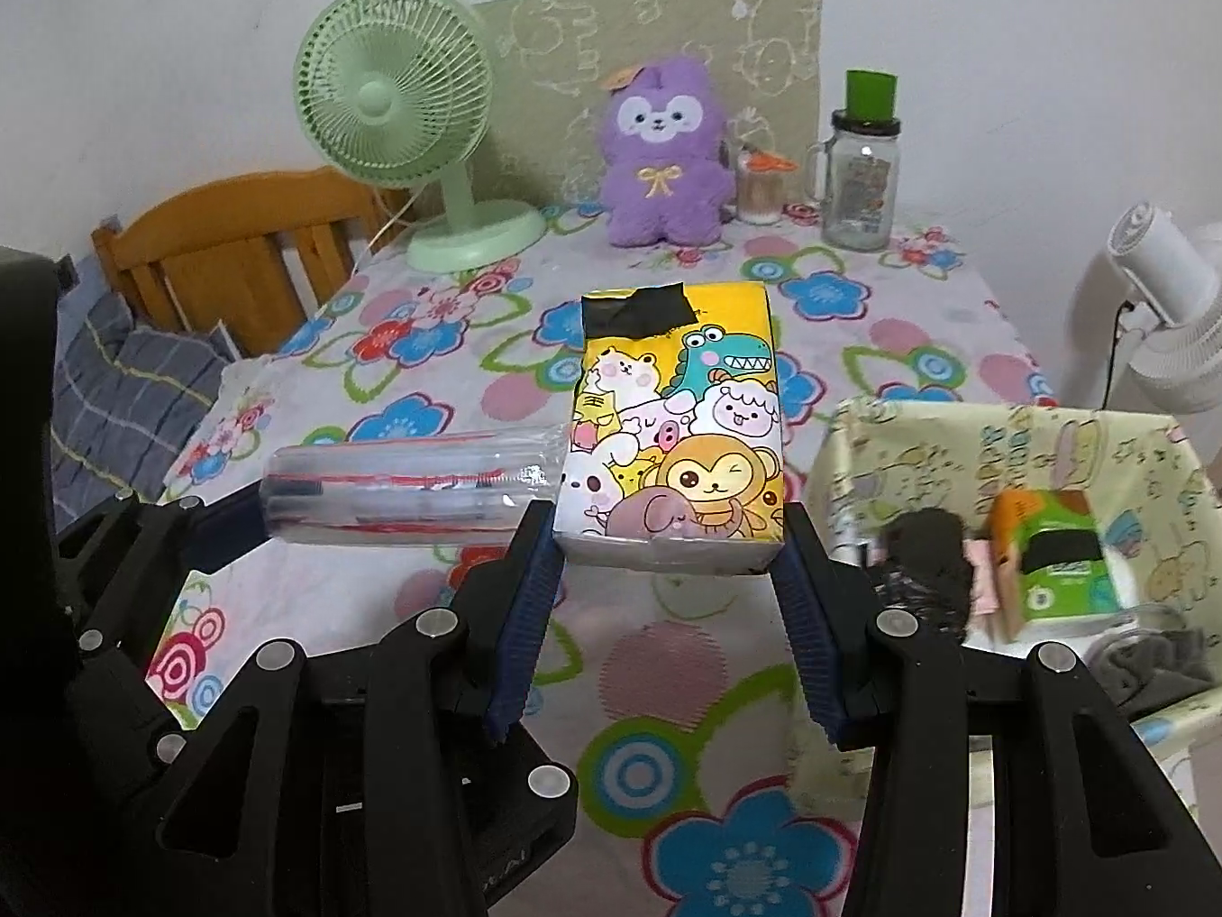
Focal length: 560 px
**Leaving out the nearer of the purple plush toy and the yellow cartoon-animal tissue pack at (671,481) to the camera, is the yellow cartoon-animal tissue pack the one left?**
No

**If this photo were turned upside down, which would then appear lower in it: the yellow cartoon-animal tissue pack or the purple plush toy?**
The purple plush toy

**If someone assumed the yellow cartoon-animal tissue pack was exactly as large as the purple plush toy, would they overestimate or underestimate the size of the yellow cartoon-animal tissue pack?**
Overestimate

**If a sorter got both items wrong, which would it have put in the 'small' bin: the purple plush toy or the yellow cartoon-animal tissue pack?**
The purple plush toy

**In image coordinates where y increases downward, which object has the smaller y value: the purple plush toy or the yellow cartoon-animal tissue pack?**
The purple plush toy

